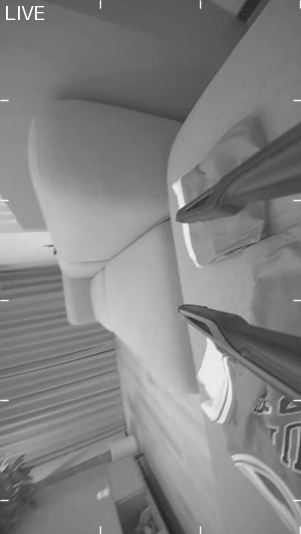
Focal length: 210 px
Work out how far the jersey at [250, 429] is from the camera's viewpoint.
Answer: about 0.30 m
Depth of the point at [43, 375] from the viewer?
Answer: about 3.02 m
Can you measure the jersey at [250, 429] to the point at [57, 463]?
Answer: about 4.01 m
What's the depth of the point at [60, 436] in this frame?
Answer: about 2.98 m
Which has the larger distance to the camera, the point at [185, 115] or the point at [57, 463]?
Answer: the point at [57, 463]
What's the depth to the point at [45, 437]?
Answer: about 2.90 m
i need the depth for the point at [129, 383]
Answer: about 2.75 m
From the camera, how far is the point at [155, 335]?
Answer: about 0.70 m
